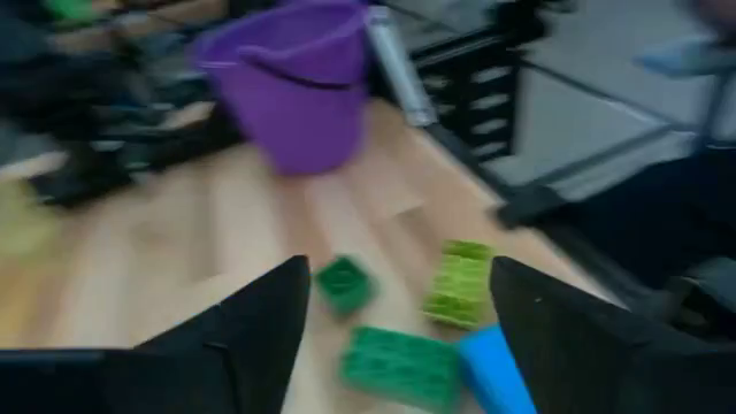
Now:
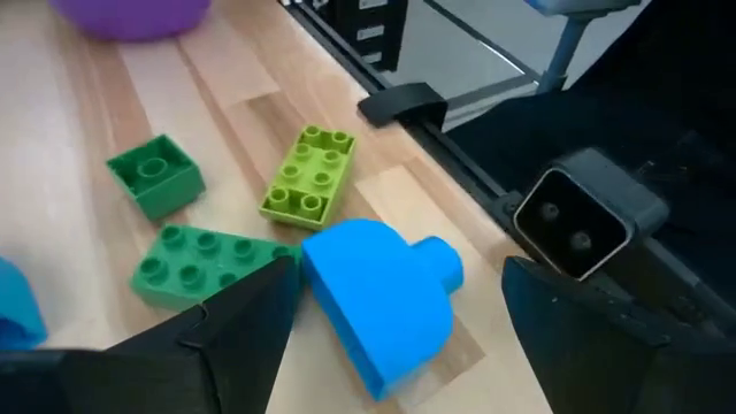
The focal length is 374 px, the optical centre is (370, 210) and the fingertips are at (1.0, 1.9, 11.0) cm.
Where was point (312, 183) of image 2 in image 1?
[461, 289]
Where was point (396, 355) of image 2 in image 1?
out of view
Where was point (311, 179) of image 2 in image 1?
[460, 286]
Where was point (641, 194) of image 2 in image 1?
out of view
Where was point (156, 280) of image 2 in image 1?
[357, 370]
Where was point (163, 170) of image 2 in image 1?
[349, 281]
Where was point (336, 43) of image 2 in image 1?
[463, 155]
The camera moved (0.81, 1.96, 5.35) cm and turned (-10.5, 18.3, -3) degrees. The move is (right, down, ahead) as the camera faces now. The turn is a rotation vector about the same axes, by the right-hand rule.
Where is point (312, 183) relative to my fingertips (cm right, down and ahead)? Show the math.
In image 1: (461, 289)
Lens distortion: small
With the camera's turn undone = (461, 289) rotated by (10.5, -18.3, 3) degrees = (337, 219)
Disparity in y = 219 - 183 = 36 px
Pixels from centre = 219 - 210 = 9 px
Depth = (focal length · move down - pixels from centre · move ahead) / disparity = (374 · 1.96 - 9 · 5.35) / 36 = (733.04 - 48.15) / 36 = 684.89 / 36 = 19.0 cm
Right of the camera = (x - centre x) · depth / focal length = (312 - 370) · 19.0 / 374 = -2.9 cm
Down from the camera = (y - centre y) · depth / focal length = (183 - 210) · 19.0 / 374 = -1.4 cm
From the fingertips = (right, down, depth) - fingertips = (-2.9, -1.4, 19.0) - (1.0, 1.9, 11.0) = (-3.9, -3.3, 8.0) cm
Between the fingers? no
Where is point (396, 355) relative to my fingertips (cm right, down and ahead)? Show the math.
In image 1: out of view, so can't triangulate
Depth by eye ≈ 12.6 cm
Right of the camera = (x - centre x) · depth / focal length = (396 - 370) · 12.6 / 374 = 0.9 cm
Down from the camera = (y - centre y) · depth / focal length = (355 - 210) · 12.6 / 374 = 4.9 cm
From the fingertips = (right, down, depth) - fingertips = (0.9, 4.9, 12.6) - (1.0, 1.9, 11.0) = (-0.1, 3.0, 1.6) cm
Between the fingers? no
